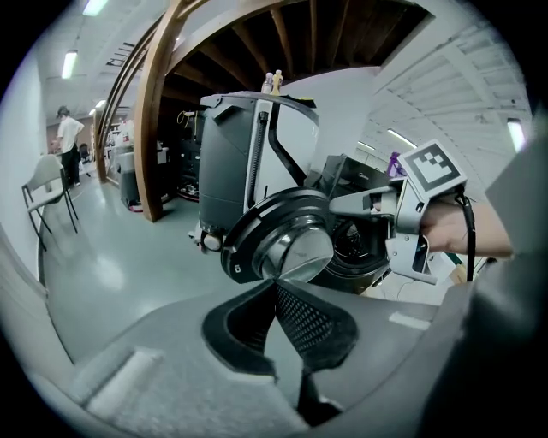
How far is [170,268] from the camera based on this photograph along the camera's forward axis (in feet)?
2.398

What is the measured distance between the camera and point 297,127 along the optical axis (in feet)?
1.829

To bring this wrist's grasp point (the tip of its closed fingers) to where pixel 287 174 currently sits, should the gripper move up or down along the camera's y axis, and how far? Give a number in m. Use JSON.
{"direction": "up", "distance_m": 0.290}

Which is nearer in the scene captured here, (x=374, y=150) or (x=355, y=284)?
(x=355, y=284)

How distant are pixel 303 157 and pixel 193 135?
123.5 centimetres

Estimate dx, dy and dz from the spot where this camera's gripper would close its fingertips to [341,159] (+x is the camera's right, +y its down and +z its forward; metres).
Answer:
(0.305, -0.326, 0.411)

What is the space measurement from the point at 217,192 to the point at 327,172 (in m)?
0.682

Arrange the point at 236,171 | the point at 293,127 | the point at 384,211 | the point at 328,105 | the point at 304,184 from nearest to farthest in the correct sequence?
the point at 384,211, the point at 293,127, the point at 236,171, the point at 304,184, the point at 328,105

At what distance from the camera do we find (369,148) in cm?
374.5

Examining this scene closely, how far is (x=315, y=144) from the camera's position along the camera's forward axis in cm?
65.7

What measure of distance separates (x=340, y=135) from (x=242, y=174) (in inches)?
64.12

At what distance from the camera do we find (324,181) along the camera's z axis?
0.756 metres

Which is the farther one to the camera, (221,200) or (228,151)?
(221,200)

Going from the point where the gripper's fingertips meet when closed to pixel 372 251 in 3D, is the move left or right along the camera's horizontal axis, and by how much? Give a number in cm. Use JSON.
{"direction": "right", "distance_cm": 15.2}

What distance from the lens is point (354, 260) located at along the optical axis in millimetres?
682

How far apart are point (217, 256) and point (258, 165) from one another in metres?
0.719

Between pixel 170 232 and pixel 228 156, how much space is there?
34.65 inches

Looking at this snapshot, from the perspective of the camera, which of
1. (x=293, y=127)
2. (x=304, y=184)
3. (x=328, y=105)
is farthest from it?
(x=328, y=105)

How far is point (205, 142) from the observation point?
23.29 inches

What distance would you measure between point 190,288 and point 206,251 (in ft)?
1.013

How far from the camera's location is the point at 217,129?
0.550 m

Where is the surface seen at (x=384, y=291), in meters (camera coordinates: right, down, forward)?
(1.438, 0.940, 1.233)

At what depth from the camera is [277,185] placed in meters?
0.689

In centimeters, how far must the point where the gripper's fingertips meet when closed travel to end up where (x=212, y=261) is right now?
92.0

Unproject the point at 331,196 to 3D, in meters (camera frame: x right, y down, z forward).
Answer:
(0.269, -0.103, 0.555)

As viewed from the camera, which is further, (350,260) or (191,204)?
(191,204)

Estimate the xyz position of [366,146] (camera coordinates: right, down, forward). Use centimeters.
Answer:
(340.6, -264.8, 375.8)
